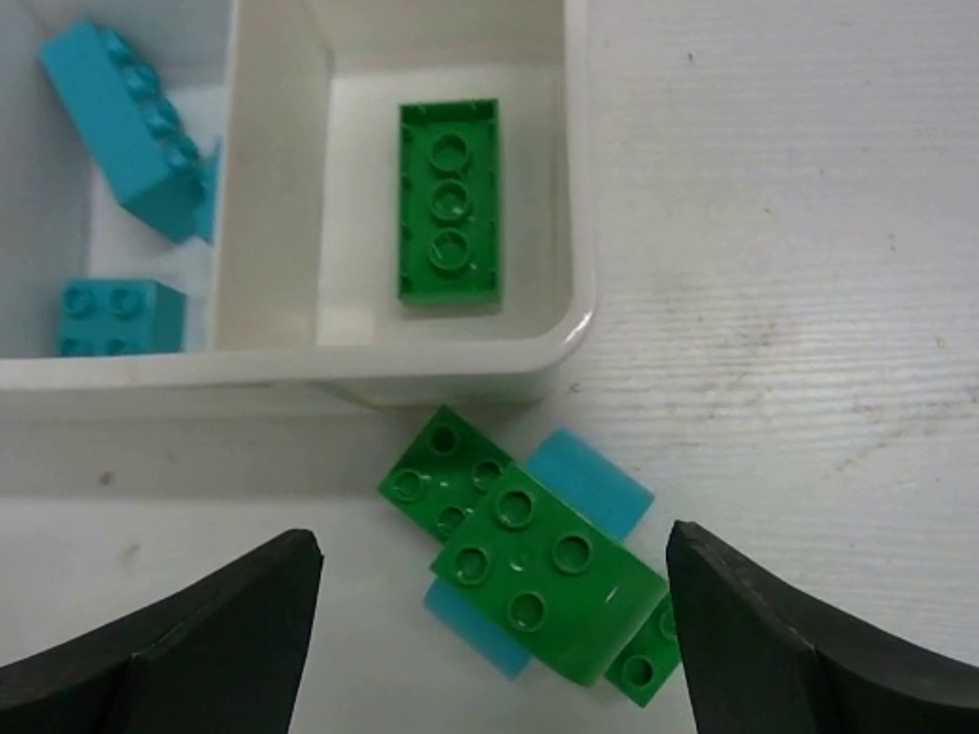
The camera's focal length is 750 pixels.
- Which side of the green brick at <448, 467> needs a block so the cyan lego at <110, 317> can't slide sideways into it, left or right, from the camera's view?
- Left
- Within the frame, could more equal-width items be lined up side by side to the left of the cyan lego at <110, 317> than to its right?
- No
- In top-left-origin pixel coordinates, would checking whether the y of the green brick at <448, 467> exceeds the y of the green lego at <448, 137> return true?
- Yes
